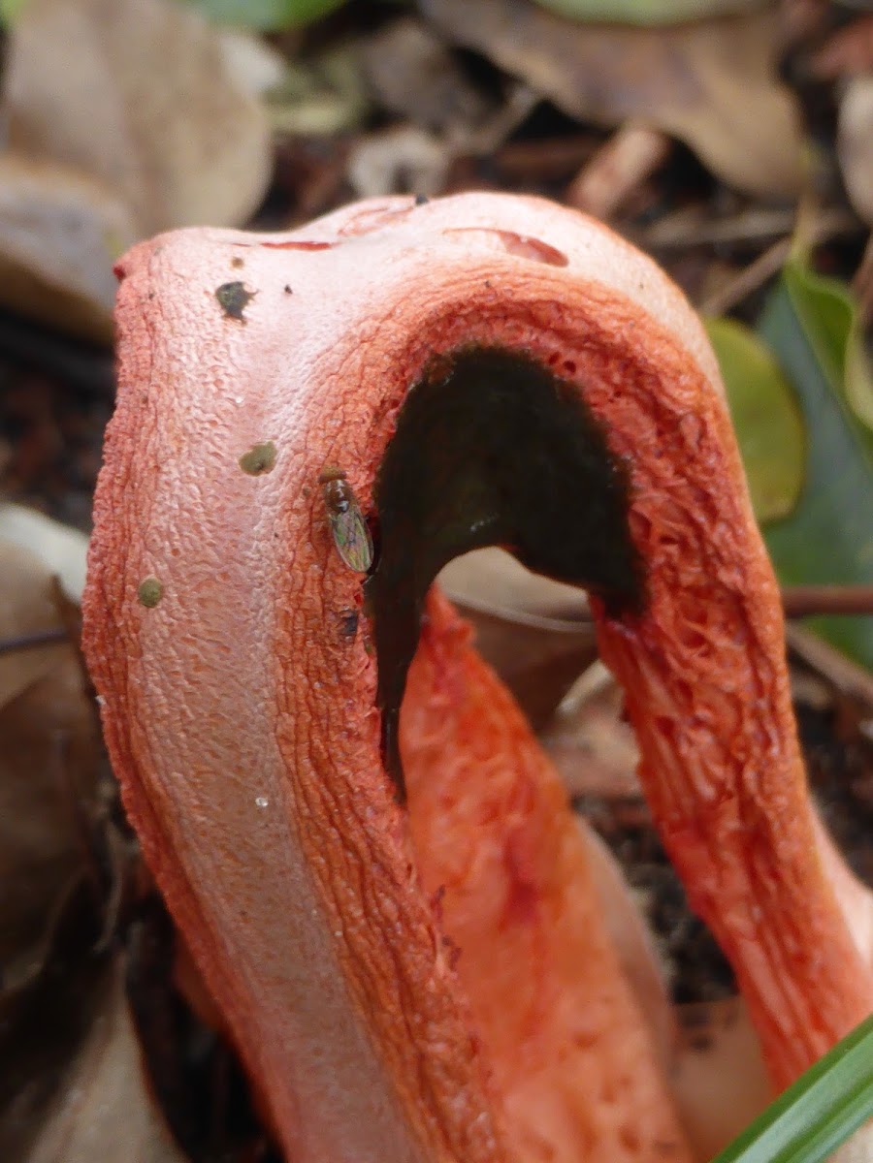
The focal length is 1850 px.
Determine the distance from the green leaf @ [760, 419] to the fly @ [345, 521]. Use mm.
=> Estimated: 51 mm.
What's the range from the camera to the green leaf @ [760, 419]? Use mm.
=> The green leaf @ [760, 419] sits about 115 mm away.
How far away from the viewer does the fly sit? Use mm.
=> Around 70 mm.
